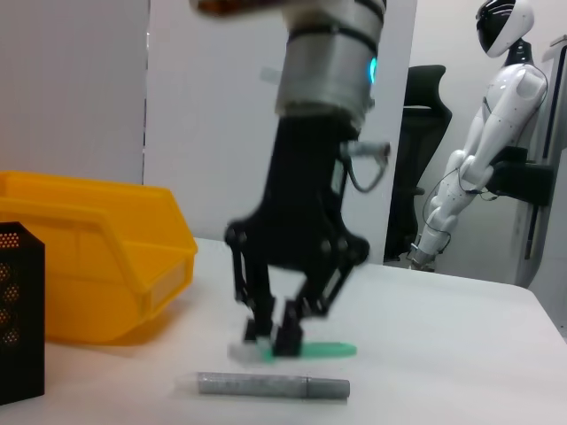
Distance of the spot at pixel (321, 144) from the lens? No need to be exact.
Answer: Roughly 35cm
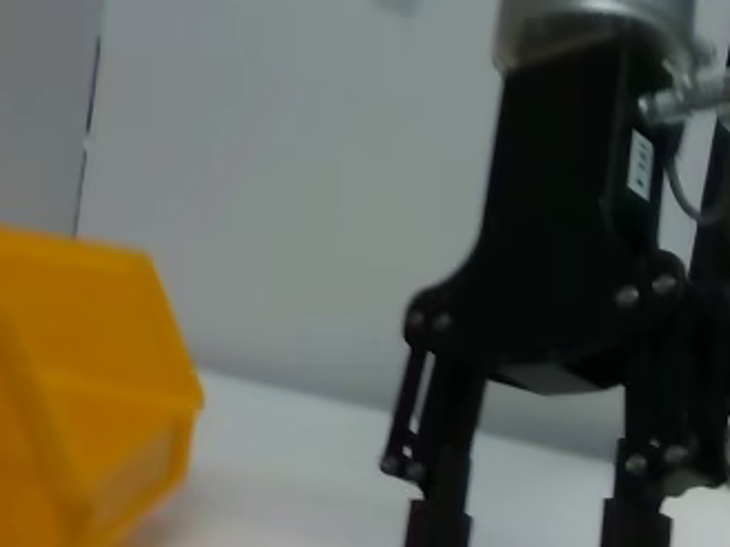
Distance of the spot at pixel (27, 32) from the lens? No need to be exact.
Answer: Roughly 81cm
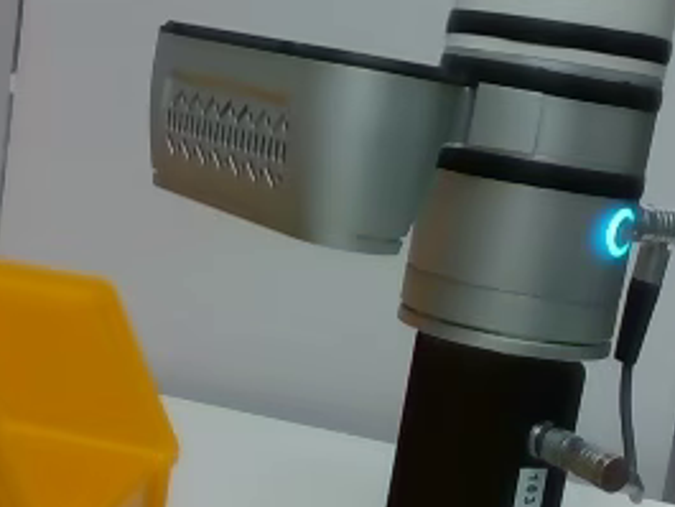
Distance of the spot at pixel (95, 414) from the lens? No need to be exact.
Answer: Roughly 58cm
